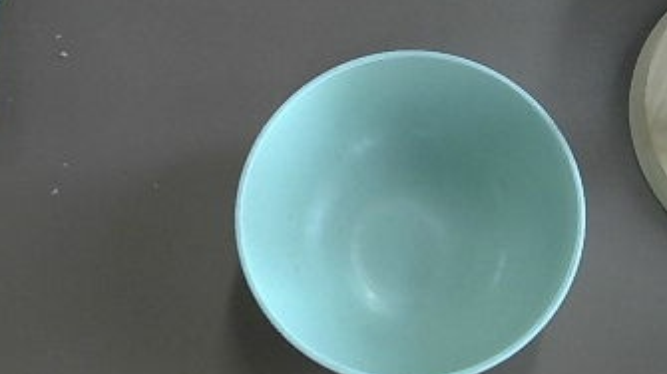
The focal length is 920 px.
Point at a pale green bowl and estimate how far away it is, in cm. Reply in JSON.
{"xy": [409, 209], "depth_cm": 40.3}
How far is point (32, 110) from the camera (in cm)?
43.2
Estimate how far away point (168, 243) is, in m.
0.41
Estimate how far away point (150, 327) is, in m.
0.40
